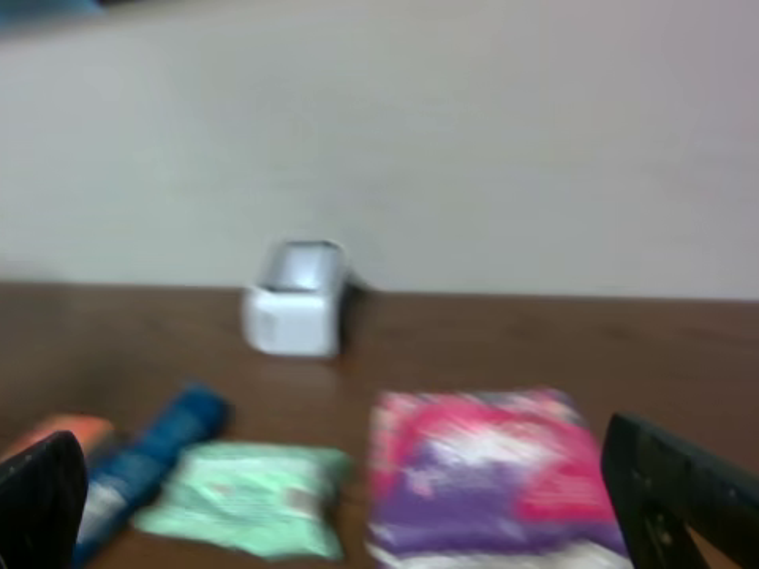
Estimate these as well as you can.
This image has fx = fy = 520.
Question: For a student exercise: find the displacement, in the gripper frame, from the fingertips to the mint packet. Report lengths in cm.
Answer: Travel 5.5 cm to the left, 18.8 cm down and 16.5 cm forward.

